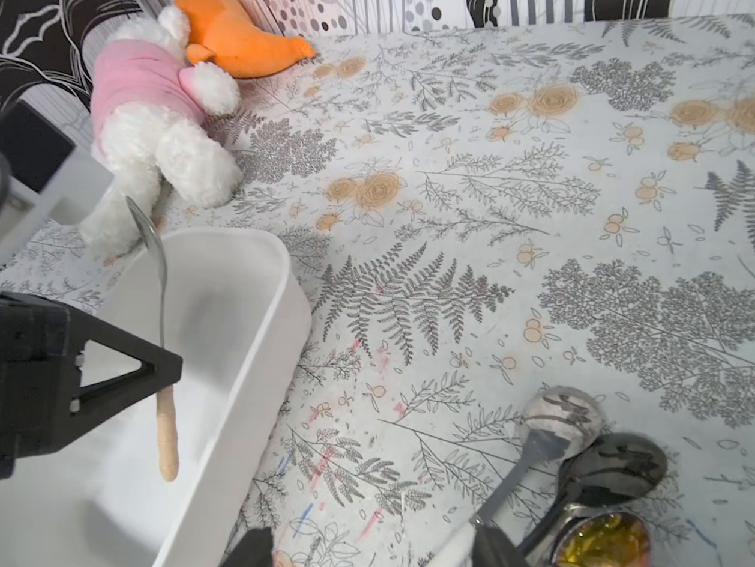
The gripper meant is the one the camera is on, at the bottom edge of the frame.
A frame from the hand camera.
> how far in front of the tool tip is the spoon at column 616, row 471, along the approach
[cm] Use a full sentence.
Along where the gripper points, the separation between its tips and the spoon at column 616, row 471 is 8.8 cm.
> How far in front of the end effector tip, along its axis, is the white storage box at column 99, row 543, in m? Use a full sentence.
Projected onto the approach axis, the distance from the fingertips to the white storage box at column 99, row 543 comes to 0.126 m.
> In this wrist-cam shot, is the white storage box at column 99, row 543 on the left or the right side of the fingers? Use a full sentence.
To grasp the white storage box at column 99, row 543, the jaws have to slide left.
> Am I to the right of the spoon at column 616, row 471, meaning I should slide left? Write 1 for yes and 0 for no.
0
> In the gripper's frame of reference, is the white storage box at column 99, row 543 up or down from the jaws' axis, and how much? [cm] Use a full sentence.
The up/down move of the end effector in its own frame that lines it up with the white storage box at column 99, row 543 is 17.2 cm down.
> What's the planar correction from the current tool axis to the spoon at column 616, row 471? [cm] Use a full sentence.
To center the spoon at column 616, row 471 on the tool axis, the gripper moves 12.1 cm right and 6.6 cm down.
